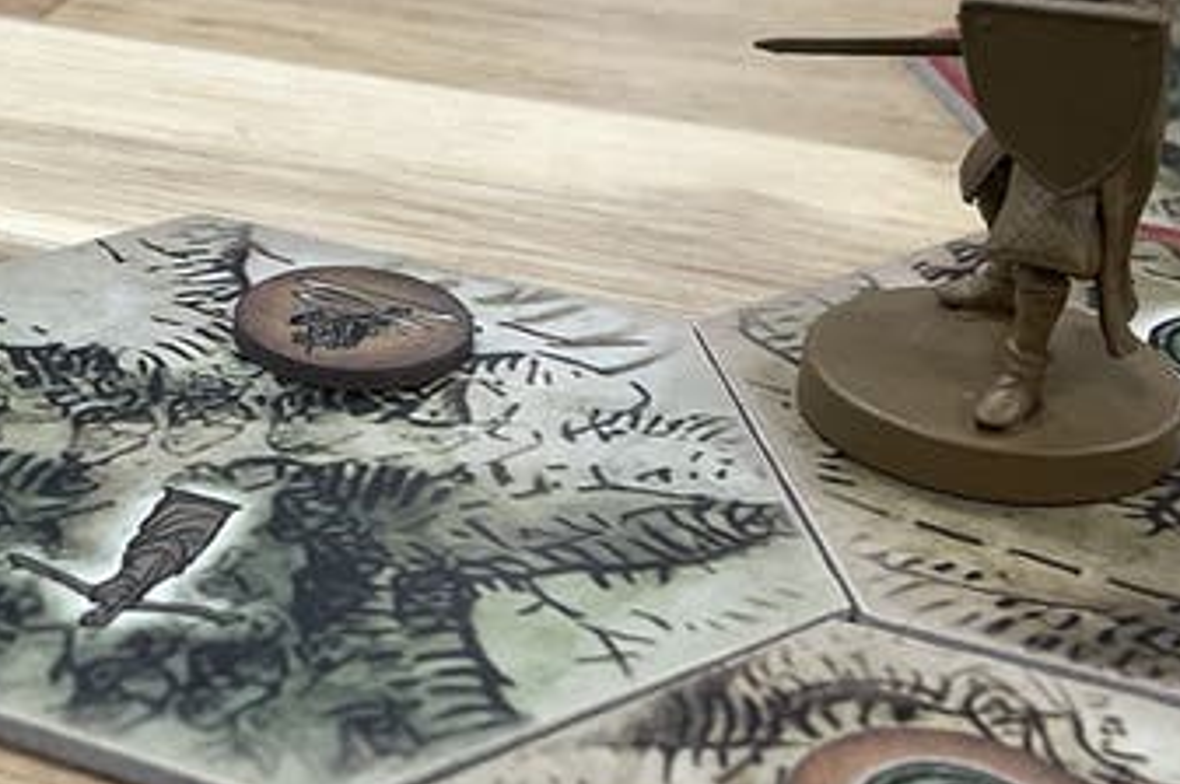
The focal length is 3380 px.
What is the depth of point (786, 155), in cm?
28.7
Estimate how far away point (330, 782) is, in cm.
20.0
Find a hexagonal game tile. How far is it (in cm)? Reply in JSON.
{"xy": [246, 526], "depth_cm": 22.2}
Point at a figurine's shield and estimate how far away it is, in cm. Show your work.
Pixel: (1066, 82)
Endpoints: (961, 15), (1157, 138)
Apparent size = sqrt((1157 - 961)^2 + (138 - 15)^2) = 231 px
Physical size: about 1.5 cm
Depth = focal length * physical size / apparent size = 3380 * 1.5 / 231 = 21.9 cm
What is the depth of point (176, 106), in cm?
29.2
